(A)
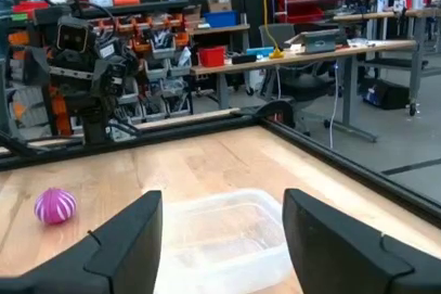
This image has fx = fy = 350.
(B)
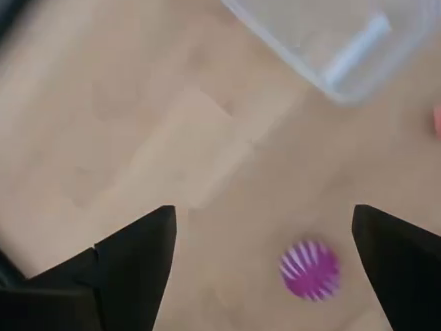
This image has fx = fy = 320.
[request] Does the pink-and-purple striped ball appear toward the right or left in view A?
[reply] Left.
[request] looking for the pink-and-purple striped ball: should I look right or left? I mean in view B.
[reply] Right.
